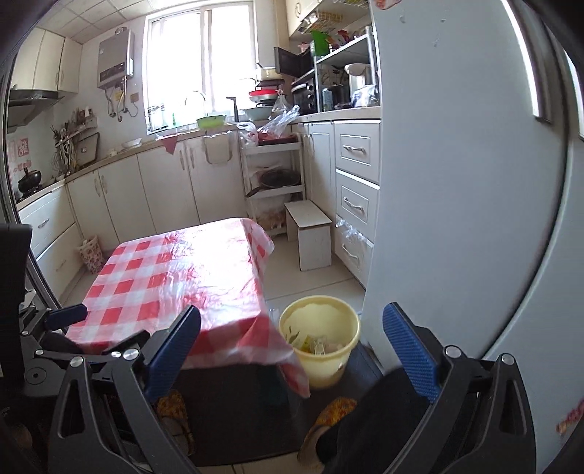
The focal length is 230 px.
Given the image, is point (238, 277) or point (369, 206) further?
point (369, 206)

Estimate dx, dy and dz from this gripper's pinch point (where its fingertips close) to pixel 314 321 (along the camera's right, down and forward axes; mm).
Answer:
(68, 203, 538)

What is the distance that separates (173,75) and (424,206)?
225.3 cm

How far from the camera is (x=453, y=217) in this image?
0.299 meters

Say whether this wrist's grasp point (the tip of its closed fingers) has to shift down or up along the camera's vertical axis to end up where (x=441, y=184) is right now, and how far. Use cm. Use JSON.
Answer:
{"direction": "up", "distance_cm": 13.7}

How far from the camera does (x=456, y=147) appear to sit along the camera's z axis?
255 mm

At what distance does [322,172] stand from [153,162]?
3.699 feet

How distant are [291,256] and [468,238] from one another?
107.5 cm

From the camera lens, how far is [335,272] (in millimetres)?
1148

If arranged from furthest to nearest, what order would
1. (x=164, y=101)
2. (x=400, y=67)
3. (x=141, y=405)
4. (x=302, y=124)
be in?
(x=164, y=101) > (x=302, y=124) > (x=400, y=67) > (x=141, y=405)

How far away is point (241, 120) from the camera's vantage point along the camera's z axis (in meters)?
1.696

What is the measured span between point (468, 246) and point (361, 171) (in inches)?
21.38

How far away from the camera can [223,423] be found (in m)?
0.503

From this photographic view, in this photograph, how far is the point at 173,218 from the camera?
1477mm

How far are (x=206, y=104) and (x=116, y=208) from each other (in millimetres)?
1179

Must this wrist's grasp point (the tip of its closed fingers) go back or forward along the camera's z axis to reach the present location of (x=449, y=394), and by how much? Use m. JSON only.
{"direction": "back", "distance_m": 0.085}

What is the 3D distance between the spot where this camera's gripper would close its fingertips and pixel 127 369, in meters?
0.096

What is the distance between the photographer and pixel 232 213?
1593 mm

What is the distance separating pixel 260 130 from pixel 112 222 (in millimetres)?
1303

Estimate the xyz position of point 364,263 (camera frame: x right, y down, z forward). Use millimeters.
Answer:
(288, 75, 876)

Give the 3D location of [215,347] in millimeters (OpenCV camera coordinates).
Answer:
(-128, 173, 333)

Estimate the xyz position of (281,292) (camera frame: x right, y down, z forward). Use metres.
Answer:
(-0.054, 0.229, 1.047)

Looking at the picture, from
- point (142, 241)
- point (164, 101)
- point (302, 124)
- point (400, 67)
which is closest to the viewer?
point (400, 67)

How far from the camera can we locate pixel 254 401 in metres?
0.578

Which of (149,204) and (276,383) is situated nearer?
(276,383)

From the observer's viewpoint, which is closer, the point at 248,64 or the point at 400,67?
the point at 400,67

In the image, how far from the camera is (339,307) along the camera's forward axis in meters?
0.617
